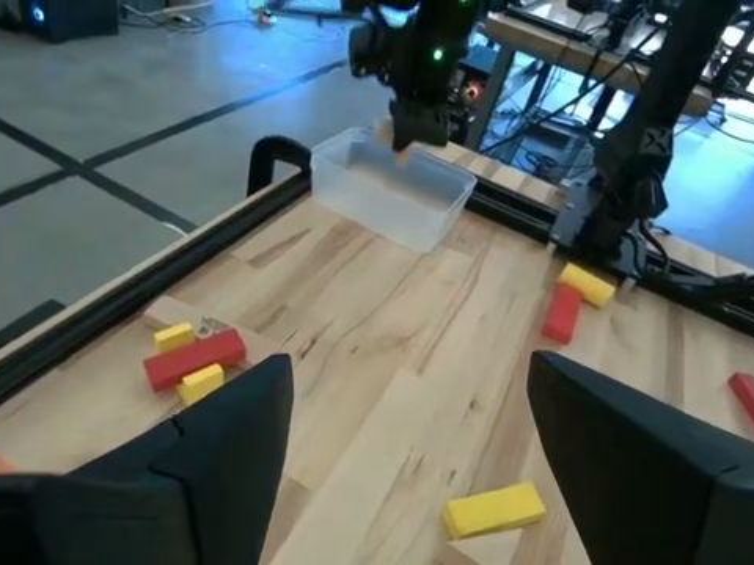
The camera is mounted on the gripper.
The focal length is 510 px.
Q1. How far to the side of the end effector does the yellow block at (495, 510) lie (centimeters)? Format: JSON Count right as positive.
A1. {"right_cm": 8.6}

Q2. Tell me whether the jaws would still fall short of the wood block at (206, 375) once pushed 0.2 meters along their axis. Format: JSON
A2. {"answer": true}

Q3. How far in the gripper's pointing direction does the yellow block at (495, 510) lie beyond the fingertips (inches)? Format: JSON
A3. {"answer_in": 7.7}

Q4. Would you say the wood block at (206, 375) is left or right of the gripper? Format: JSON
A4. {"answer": "left"}

